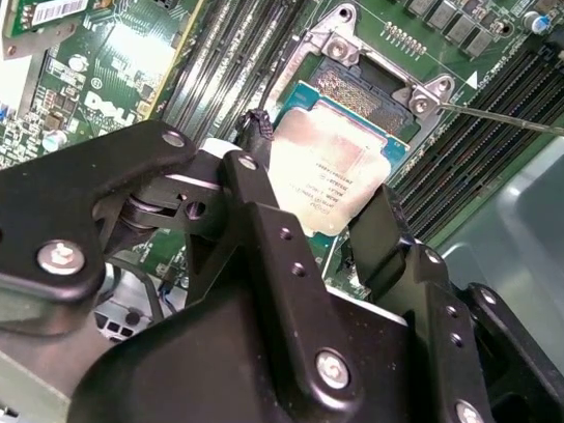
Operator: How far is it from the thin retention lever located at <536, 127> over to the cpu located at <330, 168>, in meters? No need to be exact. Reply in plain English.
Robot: The 3D distance between the thin retention lever located at <536, 127> and the cpu located at <330, 168> comes to 0.07 m.
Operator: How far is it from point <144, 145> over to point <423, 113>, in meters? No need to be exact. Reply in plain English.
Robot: The 3D distance between point <144, 145> and point <423, 113> comes to 0.14 m.
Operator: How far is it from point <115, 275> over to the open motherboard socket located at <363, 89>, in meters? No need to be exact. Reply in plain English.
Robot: The 3D distance between point <115, 275> and the open motherboard socket located at <363, 89> comes to 0.20 m.
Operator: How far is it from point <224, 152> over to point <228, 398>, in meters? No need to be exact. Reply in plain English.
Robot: The 3D distance between point <224, 152> and point <228, 398> comes to 0.08 m.
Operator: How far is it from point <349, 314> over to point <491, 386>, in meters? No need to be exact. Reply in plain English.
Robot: The 3D distance between point <349, 314> and point <491, 386> comes to 0.05 m.
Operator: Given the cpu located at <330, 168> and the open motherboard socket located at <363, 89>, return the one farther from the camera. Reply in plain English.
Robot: Depth comparison of the cpu located at <330, 168> and the open motherboard socket located at <363, 89>: the farther is the open motherboard socket.
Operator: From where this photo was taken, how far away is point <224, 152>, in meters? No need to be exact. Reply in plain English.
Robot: As far as I can tell, point <224, 152> is 0.12 m from the camera.
